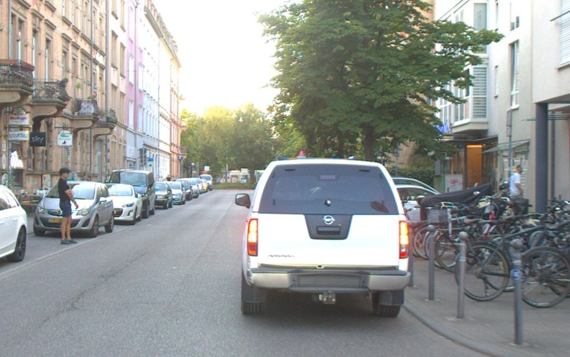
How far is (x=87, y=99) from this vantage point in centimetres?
4100

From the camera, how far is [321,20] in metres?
26.1

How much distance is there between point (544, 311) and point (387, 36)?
66.3 ft

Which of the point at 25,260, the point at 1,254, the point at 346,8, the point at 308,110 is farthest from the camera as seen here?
the point at 308,110

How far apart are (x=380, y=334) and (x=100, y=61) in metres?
44.1

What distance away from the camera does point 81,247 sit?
17.9m

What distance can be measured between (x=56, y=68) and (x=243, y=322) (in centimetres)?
3102

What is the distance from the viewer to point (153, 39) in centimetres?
7918

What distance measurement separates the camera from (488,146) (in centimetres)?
3274

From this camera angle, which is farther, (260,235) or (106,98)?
(106,98)

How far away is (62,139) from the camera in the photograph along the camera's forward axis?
37.2 m

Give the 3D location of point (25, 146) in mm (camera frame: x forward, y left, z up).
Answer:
(32098, 10566, 1251)

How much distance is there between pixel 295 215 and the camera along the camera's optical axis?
8499 millimetres

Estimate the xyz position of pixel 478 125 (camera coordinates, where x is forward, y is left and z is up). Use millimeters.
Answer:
(37222, -8730, 2306)

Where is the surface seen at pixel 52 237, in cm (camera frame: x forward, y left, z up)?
(2064, 608, -146)

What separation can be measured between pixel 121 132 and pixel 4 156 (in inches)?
1144

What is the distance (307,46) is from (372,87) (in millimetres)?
4636

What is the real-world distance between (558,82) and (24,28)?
70.0ft

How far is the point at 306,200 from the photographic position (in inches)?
337

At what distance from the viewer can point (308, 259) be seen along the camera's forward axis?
27.8ft

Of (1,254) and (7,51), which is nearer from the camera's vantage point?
(1,254)

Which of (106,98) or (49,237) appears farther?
(106,98)

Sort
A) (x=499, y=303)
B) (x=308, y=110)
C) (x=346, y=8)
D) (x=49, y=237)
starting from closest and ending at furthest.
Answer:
1. (x=499, y=303)
2. (x=49, y=237)
3. (x=346, y=8)
4. (x=308, y=110)
